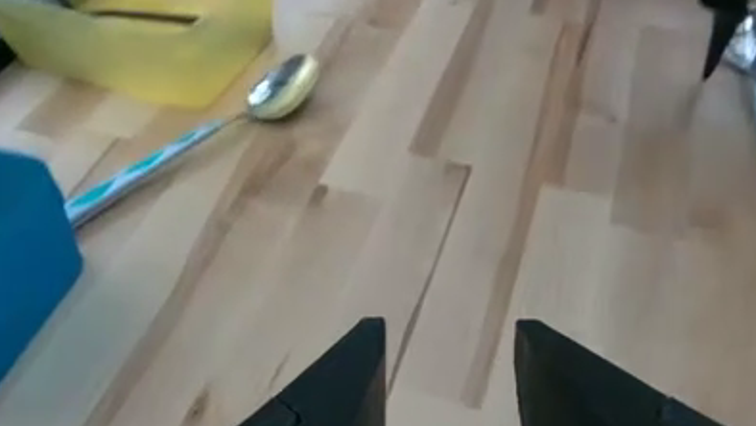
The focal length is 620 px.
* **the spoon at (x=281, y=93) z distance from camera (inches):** 16.4
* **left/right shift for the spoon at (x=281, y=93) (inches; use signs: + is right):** -3.5
